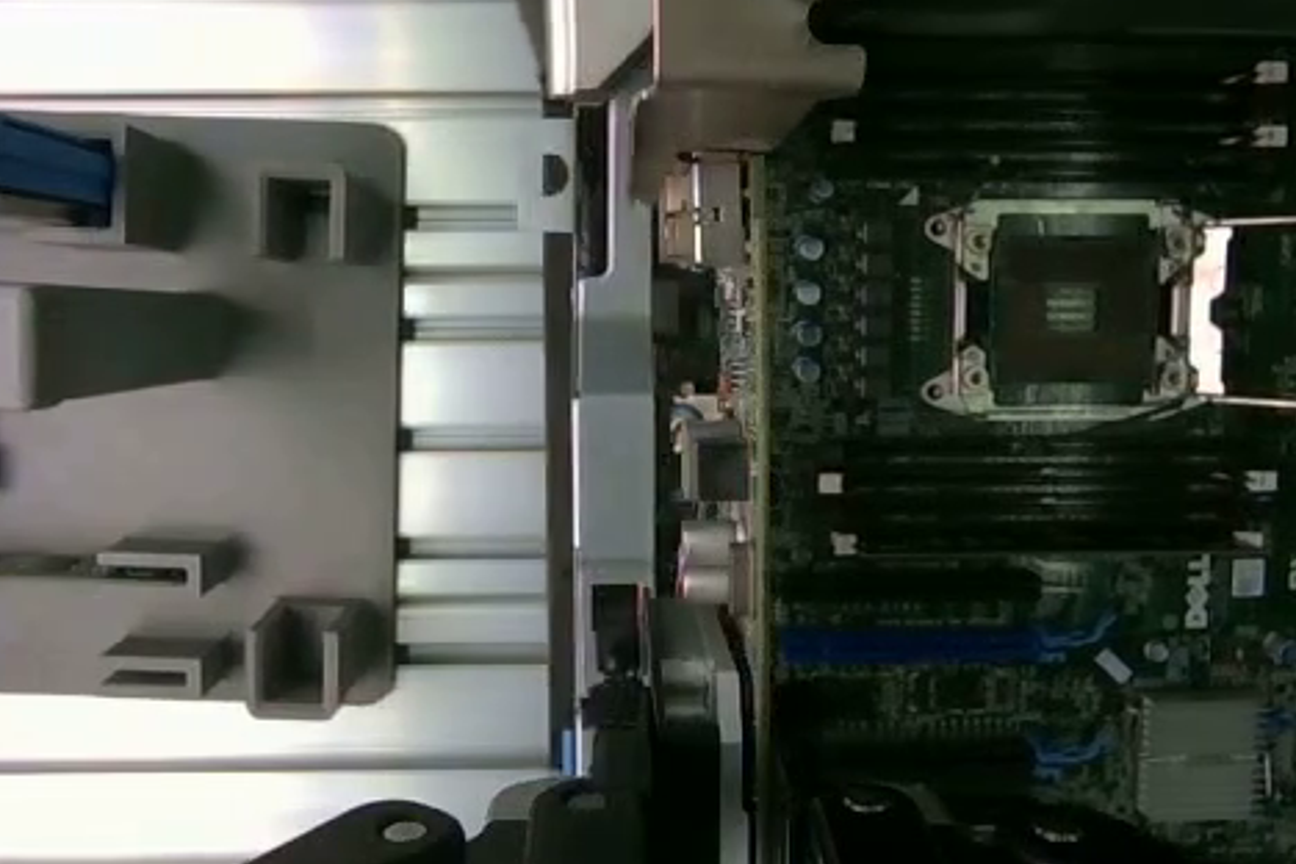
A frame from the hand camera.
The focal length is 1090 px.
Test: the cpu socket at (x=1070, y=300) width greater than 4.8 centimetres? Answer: yes
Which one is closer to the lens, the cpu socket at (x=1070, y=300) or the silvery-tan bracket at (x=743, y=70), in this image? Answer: The closer one is the silvery-tan bracket.
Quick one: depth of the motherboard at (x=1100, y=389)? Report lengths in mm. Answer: About 377 millimetres.
